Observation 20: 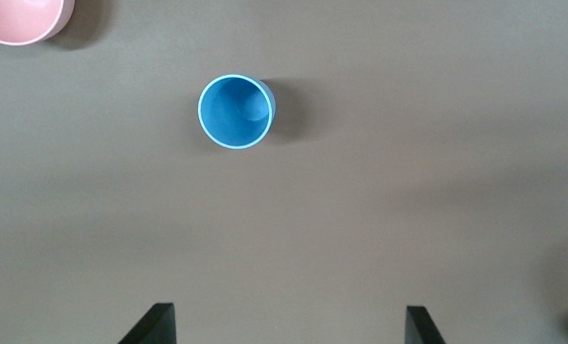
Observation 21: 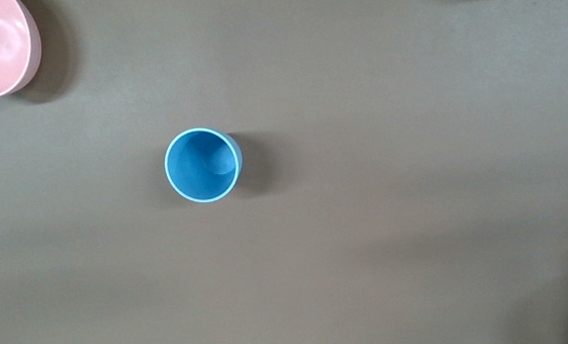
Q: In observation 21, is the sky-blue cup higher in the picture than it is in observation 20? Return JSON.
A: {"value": "no"}
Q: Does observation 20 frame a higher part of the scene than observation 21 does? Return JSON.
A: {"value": "no"}
